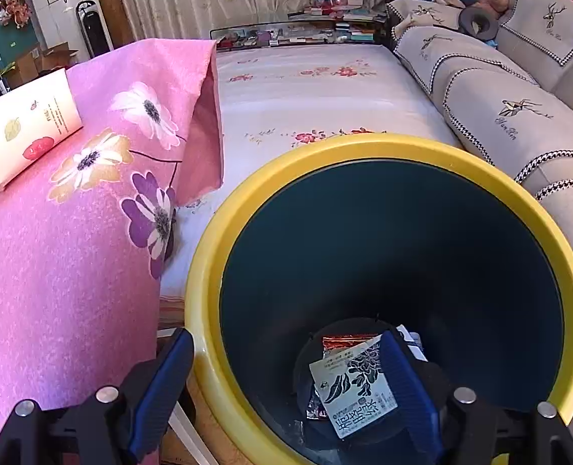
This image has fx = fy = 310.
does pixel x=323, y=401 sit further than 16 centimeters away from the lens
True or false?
True.

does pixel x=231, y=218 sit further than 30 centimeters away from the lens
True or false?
False.

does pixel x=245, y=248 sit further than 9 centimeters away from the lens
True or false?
True.

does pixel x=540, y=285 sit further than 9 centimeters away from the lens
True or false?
True.

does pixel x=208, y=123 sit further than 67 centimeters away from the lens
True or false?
False.

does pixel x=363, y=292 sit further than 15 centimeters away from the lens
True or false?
True.

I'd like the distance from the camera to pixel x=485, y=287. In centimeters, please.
Approximately 20.2 centimeters.

